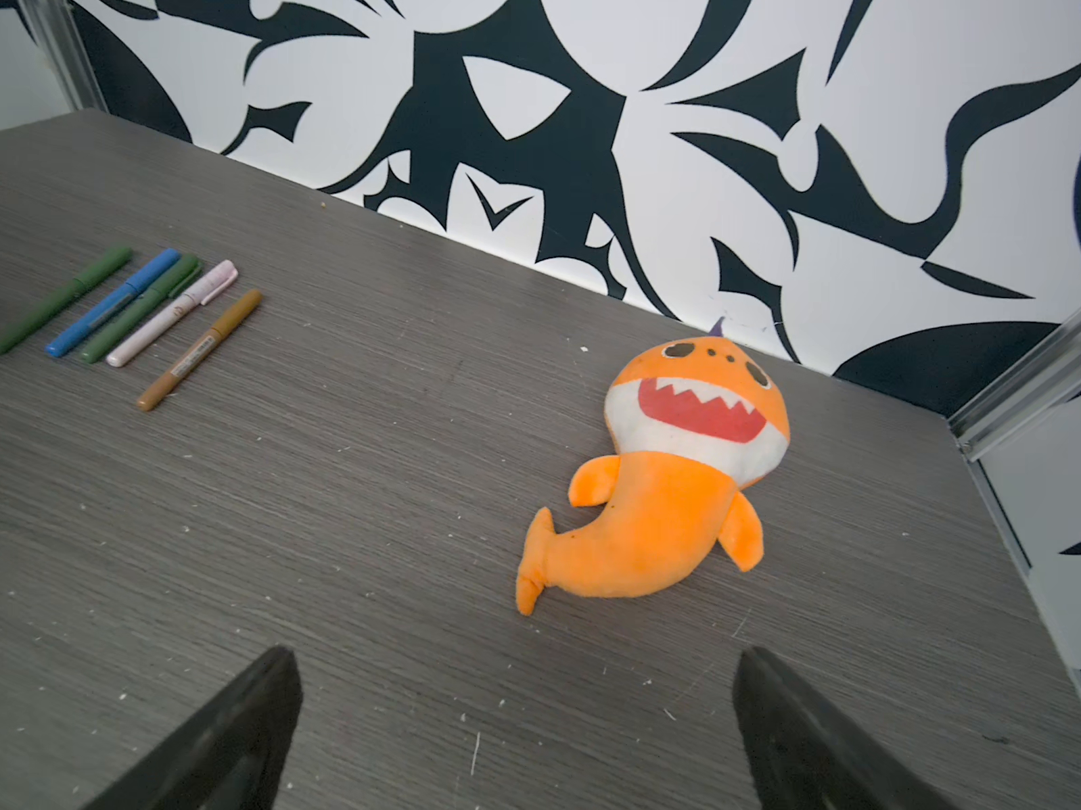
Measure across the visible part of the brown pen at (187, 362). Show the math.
Physical size ≈ 13.5 cm
Edge pixels: (141, 408), (259, 291)
Apparent size = √((259 - 141)² + (408 - 291)²) = 166 px
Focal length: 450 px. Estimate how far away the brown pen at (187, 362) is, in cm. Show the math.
Depth = focal length × physical size / apparent size = 450 × 13.5 / 166 = 36.6 cm
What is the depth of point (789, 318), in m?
0.527
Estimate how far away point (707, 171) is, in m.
0.468
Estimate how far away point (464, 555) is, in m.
0.297
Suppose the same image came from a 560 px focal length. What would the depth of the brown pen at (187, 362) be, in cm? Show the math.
Depth = focal length × physical size / apparent size = 560 × 13.5 / 166 = 45.5 cm
